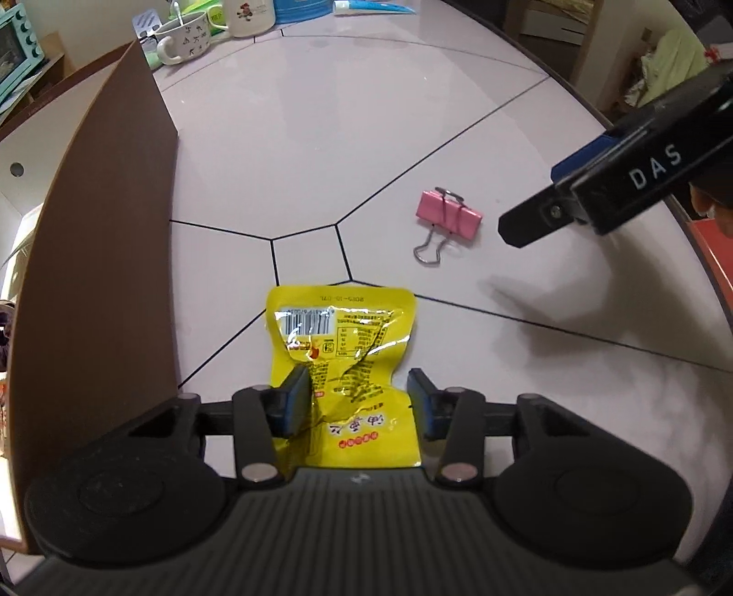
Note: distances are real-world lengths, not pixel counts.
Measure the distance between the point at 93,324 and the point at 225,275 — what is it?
4.19 inches

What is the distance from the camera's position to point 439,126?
274mm

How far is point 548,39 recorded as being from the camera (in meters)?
2.133

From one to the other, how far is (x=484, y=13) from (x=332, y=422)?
111.5cm

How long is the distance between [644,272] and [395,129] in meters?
0.245

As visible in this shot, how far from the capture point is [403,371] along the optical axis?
0.586 ft

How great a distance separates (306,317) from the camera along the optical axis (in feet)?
0.564

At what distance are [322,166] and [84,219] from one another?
7.04 inches

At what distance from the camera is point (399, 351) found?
0.163 meters

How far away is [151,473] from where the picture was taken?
0.170 ft

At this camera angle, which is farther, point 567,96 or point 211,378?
point 567,96

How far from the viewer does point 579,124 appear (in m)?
0.291

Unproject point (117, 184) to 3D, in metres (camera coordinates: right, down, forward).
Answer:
(-0.135, -0.060, 0.148)

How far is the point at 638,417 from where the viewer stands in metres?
0.156

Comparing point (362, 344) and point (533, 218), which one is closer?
point (533, 218)

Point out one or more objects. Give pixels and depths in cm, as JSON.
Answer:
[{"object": "clip", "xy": [449, 212], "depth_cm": 20.5}, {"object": "crinkled yellow snack packet", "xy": [344, 339], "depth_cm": 16.5}, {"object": "brown box", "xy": [114, 229], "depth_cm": 14.0}]

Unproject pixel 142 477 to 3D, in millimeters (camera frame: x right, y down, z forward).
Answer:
(-43, 37, 50)

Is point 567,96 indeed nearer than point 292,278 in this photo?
No
